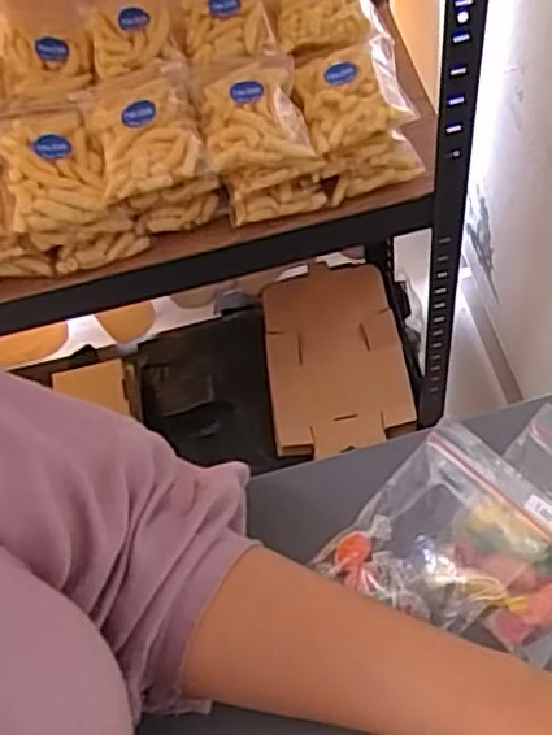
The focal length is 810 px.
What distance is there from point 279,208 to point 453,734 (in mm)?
555

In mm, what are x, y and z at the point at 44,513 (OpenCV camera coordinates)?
(-81, 53, 299)

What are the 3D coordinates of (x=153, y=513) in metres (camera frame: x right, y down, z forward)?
(-0.049, 0.062, 0.342)

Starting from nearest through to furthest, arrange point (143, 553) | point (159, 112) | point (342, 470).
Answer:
point (143, 553), point (342, 470), point (159, 112)

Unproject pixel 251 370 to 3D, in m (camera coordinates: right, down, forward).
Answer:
(-0.036, 0.009, 1.375)

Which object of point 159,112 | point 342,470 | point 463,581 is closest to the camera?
point 463,581

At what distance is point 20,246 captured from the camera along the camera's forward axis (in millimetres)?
706

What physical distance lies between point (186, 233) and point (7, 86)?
7.96 inches

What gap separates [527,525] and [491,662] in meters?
0.099

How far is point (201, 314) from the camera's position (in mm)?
1395

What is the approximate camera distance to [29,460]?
30.2 cm

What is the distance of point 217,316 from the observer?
1.399m

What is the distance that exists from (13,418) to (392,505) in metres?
0.178

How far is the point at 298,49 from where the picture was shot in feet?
2.492

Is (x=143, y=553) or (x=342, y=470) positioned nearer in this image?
(x=143, y=553)

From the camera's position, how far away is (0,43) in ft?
2.667

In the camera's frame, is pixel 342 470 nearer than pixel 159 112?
Yes

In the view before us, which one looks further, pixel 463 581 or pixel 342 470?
pixel 342 470

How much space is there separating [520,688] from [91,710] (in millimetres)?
146

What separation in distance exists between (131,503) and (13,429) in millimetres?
55

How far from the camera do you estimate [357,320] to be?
1.303m

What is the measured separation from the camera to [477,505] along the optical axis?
37.6 centimetres

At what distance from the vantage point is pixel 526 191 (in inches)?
41.87
